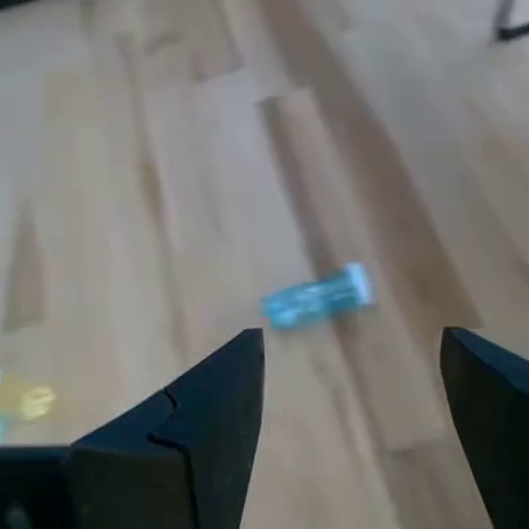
Question: To grasp the blue bottle at [310, 301], what opening width is needed?
Answer: 2.4 cm

Question: Can you estimate how long the blue bottle at [310, 301] is?
[1] 6.9 cm [2] 4.2 cm
Answer: [1] 6.9 cm

Question: what is distance of the blue bottle at [310, 301] to the camera
[1] 29.6 cm [2] 18.4 cm
Answer: [1] 29.6 cm

